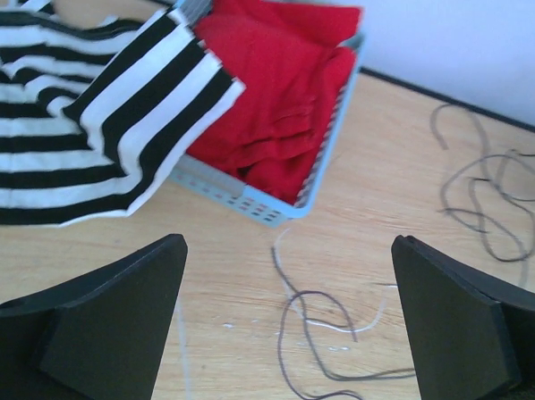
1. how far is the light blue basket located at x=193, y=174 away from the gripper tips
183 mm
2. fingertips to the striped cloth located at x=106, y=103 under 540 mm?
Yep
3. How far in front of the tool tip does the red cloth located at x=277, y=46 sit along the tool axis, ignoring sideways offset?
326 mm
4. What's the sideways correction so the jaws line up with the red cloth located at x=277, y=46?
1 mm right
